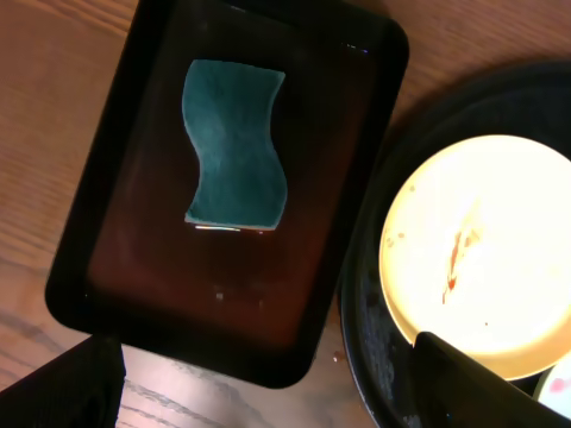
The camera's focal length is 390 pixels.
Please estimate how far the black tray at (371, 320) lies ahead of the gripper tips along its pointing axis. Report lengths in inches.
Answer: The black tray at (371, 320) is 6.5 in ahead.
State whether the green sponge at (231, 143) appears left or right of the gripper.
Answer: I'm going with left.
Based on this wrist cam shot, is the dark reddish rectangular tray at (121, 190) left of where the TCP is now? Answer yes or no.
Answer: yes
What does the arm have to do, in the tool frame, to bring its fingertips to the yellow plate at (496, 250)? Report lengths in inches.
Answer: The fingertips will meet the yellow plate at (496, 250) after a gripper-frame move of 7.3 in right, 3.5 in down and 7.7 in forward.
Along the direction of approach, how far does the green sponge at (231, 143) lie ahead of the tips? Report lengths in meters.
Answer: 0.196 m ahead.
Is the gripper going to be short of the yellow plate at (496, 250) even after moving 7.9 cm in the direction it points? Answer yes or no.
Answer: yes
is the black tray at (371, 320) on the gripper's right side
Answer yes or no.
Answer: yes
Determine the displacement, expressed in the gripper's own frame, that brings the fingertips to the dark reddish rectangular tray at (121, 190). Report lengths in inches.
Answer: It's 4.3 in left, 1.6 in down and 7.9 in forward in the gripper's frame.
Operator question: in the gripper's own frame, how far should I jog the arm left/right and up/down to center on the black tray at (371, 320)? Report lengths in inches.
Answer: The in-plane displacement from the gripper axis to the black tray at (371, 320) amounts to 3.2 in right and 5.3 in down.
